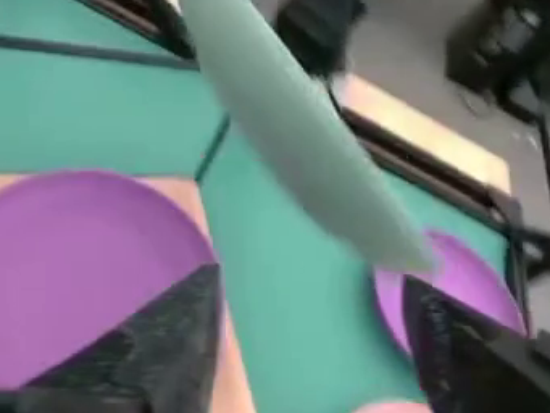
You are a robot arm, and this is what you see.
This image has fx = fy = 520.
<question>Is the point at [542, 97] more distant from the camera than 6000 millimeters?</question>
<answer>no</answer>
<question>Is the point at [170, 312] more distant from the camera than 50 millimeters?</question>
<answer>yes</answer>
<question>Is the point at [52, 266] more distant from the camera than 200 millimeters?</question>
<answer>yes</answer>
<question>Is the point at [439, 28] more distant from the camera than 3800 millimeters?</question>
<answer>no</answer>
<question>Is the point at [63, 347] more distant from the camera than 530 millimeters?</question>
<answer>no</answer>
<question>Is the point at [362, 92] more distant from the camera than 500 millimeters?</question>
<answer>yes</answer>
